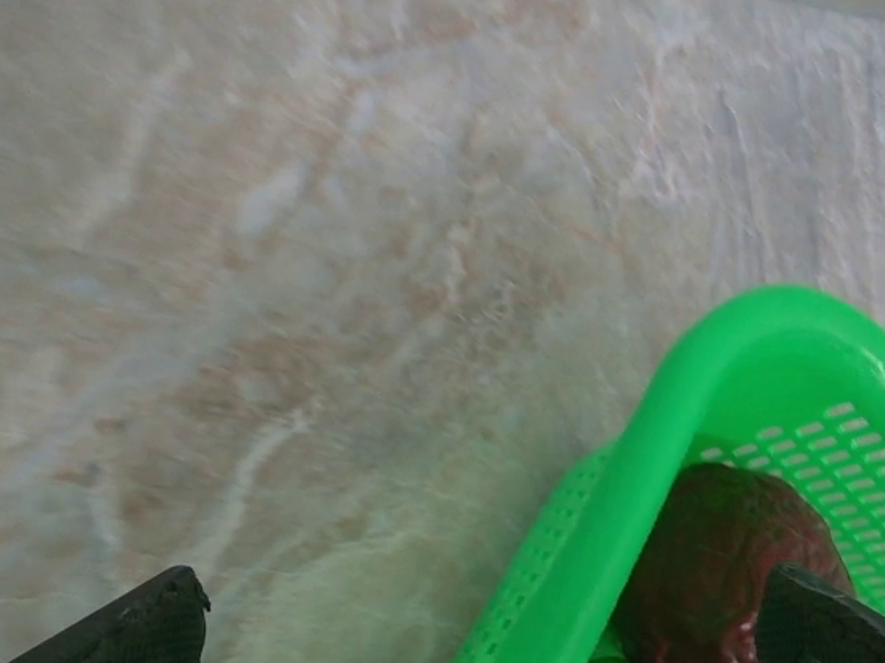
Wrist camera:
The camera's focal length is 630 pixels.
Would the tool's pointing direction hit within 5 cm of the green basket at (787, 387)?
no
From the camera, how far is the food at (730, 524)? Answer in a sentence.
Seen from the camera, the food at (730, 524) lies at a depth of 18.7 cm.
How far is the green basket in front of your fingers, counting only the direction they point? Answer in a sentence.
Only counting the approach direction, the green basket is forward of the fingertip plane by 9.7 cm.
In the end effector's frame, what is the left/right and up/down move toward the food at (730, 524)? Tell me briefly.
Go 7.5 cm to the right and 5.0 cm down.
